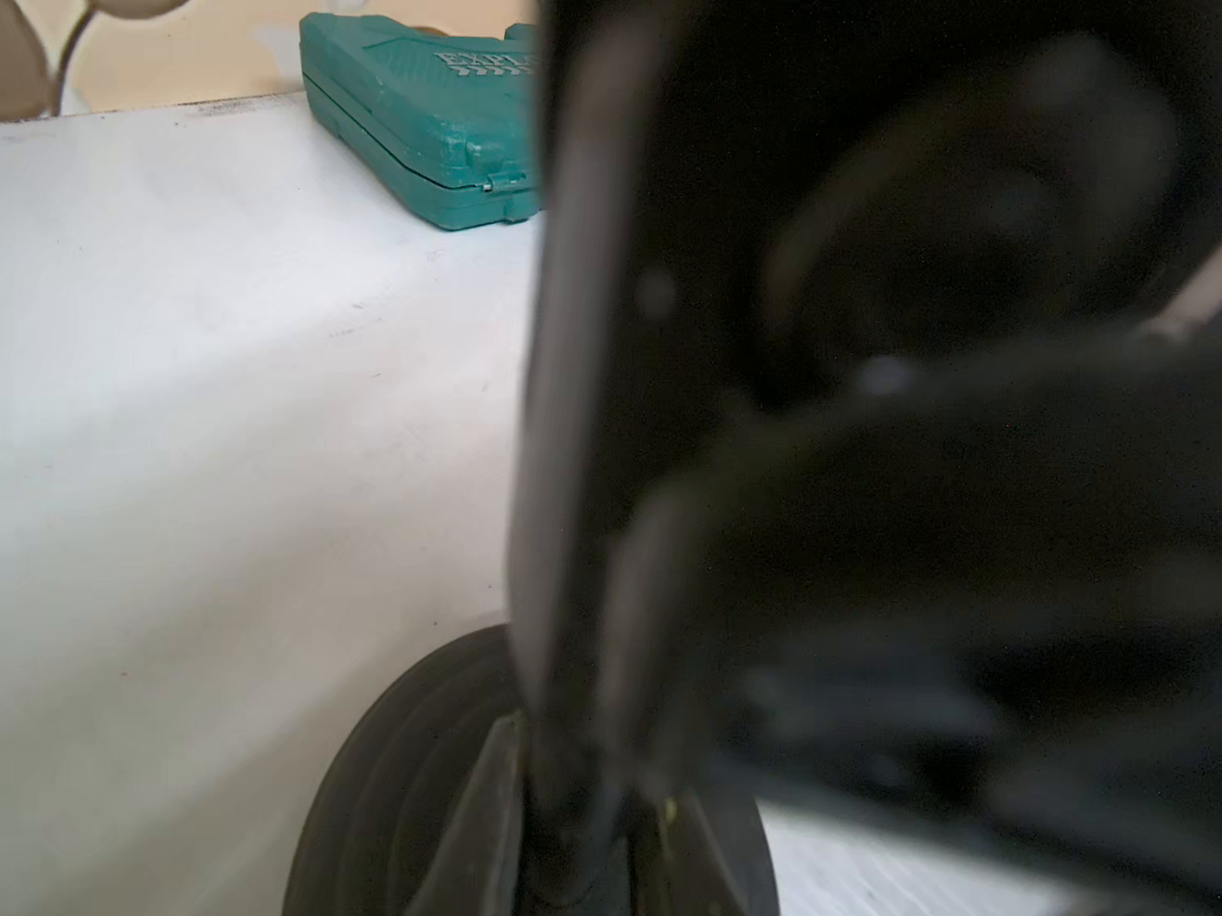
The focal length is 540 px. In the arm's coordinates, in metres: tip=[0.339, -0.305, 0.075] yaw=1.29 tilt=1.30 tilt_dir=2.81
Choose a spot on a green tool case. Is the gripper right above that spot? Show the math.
Green tool case: pixel (423, 98)
Where the gripper would land: (531, 841)
Offset right in the image ~ -0.092 m
Offset up in the image ~ 0.305 m
Image right, in the arm's axes = (cos(yaw), sin(yaw)) = (cos(1.29), sin(1.29)) = (0.277, 0.961)
Image up, in the arm's axes = (-sin(yaw), cos(yaw)) = (-0.961, 0.277)
Move = offset right * image right + offset up * image up = -0.092 * (0.277, 0.961) + 0.305 * (-0.961, 0.277) = (-0.319, -0.004) m
Target = tip + move = (0.339, -0.305) + (-0.319, -0.004) = (0.020, -0.309) m
Length of the move = sqrt((-0.319)**2 + (-0.004)**2) = 0.319 m
Lined up (within 0.02 m)? 0.319 >= 0.02, so no
